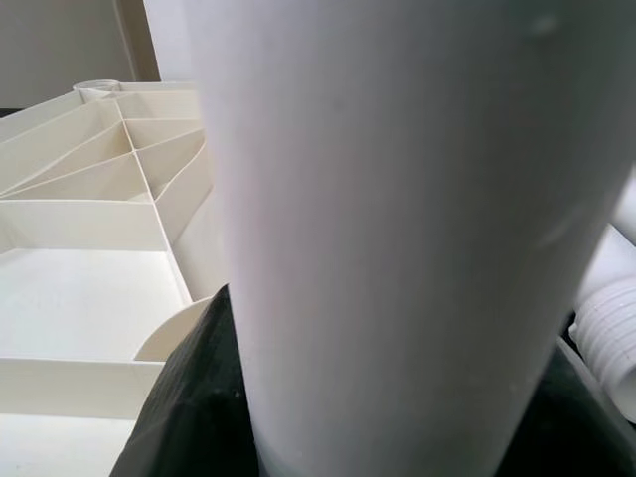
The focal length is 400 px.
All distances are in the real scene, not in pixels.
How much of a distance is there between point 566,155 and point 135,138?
0.384 meters

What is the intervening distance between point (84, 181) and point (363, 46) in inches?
11.16

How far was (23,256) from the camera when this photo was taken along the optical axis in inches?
9.23

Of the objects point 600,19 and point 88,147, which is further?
point 88,147

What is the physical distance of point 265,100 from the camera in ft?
0.154

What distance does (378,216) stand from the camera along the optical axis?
4.7 centimetres

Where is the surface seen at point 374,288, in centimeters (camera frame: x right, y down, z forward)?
(0.7, 0.7, 5.1)

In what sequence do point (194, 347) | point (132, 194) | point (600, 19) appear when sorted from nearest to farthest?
point (600, 19) → point (194, 347) → point (132, 194)

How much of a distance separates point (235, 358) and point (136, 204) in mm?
201

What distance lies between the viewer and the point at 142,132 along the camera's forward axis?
373 millimetres

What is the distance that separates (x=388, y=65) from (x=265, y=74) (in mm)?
14

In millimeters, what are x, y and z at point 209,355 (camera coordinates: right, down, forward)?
(-16, 19, 61)

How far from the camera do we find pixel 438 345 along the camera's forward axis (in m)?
0.053

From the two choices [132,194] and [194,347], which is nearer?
[194,347]

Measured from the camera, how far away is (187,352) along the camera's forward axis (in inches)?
2.45

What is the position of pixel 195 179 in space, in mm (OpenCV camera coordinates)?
(-86, -38, 283)

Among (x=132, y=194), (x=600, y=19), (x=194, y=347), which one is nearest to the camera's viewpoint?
(x=600, y=19)

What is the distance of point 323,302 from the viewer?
0.175 feet

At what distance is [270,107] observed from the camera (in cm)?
4.7

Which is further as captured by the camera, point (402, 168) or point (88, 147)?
point (88, 147)

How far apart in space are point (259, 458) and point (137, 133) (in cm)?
37.1

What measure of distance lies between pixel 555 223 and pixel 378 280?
0.022 m

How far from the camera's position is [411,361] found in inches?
2.15
